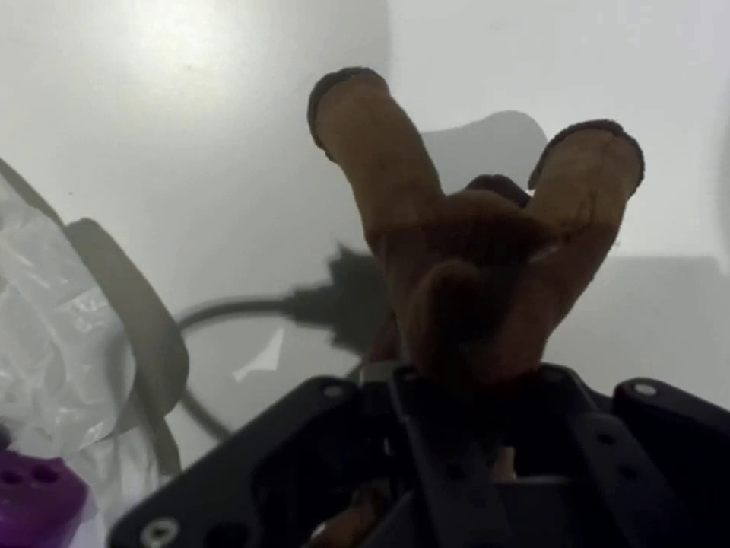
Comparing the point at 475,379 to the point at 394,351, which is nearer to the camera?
the point at 475,379

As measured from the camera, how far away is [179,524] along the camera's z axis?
0.083m

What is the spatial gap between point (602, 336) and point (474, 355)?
15.2cm

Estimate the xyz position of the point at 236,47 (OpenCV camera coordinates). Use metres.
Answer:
(-0.049, -0.086, 0.211)

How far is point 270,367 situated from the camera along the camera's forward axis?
0.241 m

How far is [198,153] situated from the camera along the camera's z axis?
218mm

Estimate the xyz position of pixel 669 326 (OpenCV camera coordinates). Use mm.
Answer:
(136, 23, 254)

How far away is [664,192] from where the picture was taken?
0.239m

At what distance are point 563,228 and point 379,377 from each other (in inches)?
2.26

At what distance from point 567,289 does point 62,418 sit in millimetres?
175

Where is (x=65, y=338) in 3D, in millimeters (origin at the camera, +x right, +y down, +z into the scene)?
(-104, 22, 190)

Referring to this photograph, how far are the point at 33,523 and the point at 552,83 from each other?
0.262 metres

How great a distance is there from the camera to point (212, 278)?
23.0cm

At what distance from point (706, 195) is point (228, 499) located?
0.236 m

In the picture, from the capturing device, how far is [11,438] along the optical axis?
8.59 inches

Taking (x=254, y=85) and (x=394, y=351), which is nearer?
(x=394, y=351)

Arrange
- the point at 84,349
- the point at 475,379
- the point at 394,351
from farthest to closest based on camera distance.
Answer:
the point at 84,349
the point at 394,351
the point at 475,379

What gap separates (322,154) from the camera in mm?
222

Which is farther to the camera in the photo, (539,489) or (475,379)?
(475,379)

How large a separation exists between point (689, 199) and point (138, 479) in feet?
0.835

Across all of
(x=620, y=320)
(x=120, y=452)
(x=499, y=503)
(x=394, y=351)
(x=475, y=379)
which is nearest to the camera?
(x=499, y=503)

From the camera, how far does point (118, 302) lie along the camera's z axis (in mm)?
229

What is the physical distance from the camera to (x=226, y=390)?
242 millimetres
